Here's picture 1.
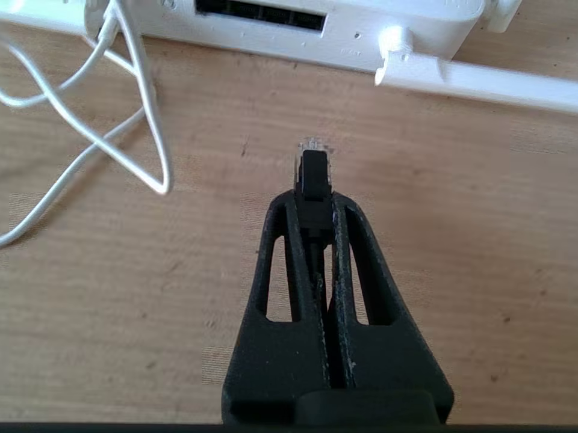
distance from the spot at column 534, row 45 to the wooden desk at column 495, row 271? approximately 0.142 metres
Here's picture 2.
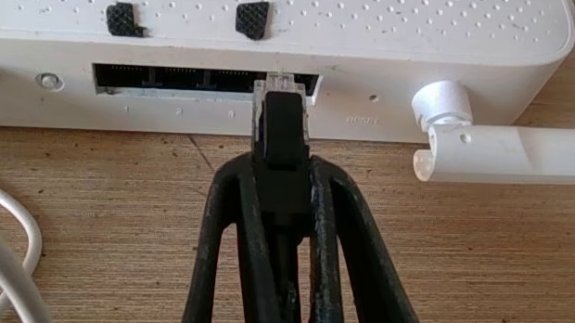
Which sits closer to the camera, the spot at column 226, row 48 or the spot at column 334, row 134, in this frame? the spot at column 226, row 48
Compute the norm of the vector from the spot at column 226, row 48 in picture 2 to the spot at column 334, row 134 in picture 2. approximately 0.045 metres
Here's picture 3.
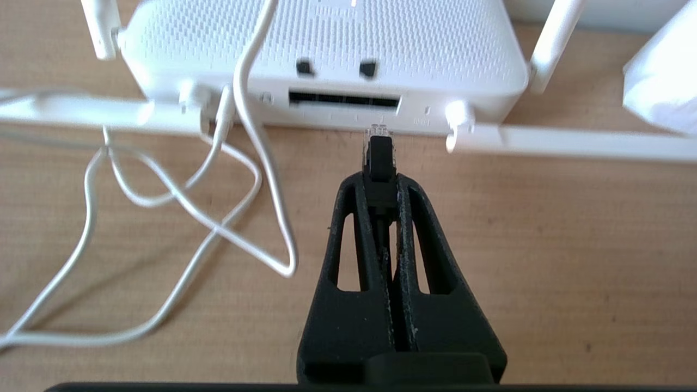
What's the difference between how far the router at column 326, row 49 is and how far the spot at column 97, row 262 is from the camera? approximately 0.026 metres
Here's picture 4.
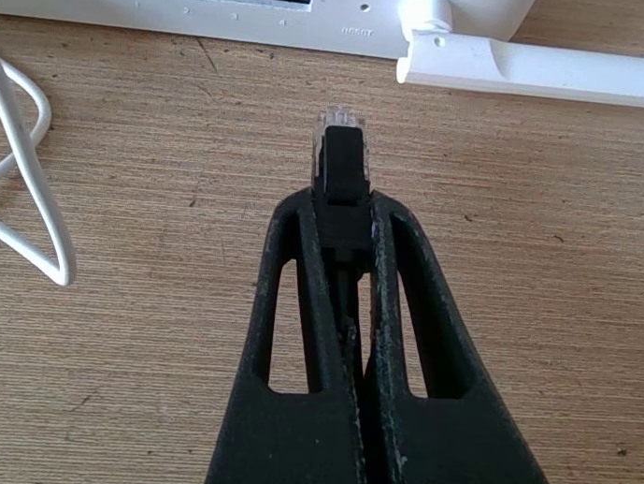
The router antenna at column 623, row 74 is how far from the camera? approximately 0.167 metres
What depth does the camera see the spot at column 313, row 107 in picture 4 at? approximately 0.174 metres
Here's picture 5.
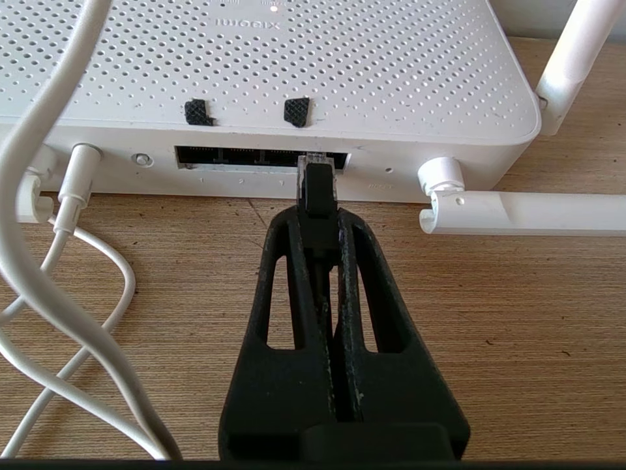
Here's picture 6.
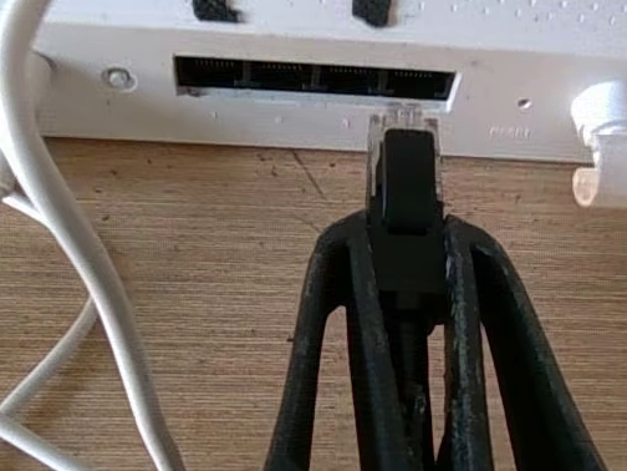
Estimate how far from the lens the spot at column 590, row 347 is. approximately 0.159 metres
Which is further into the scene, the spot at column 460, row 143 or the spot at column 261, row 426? the spot at column 460, row 143
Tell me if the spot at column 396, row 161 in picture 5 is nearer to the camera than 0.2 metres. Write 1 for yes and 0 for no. 1
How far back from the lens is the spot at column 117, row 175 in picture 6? approximately 0.172 metres
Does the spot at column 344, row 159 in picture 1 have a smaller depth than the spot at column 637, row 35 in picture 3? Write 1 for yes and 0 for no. 1
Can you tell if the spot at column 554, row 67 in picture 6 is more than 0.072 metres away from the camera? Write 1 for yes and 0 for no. 1
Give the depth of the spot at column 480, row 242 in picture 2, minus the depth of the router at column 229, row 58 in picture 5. 0.023 metres
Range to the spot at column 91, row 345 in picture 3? approximately 0.132 metres
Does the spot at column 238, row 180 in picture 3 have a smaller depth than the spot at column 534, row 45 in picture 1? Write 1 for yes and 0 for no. 1
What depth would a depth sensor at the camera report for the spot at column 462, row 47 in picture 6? approximately 0.153 metres
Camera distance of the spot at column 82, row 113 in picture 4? approximately 0.160 metres
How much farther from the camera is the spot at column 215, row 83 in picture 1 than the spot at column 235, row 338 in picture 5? 0.046 metres
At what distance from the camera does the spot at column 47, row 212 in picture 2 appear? approximately 0.144 metres
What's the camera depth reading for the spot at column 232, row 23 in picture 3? approximately 0.174 metres
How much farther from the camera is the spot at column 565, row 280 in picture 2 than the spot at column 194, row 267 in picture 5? 0.024 metres
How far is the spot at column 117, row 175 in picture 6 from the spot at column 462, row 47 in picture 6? approximately 0.075 metres
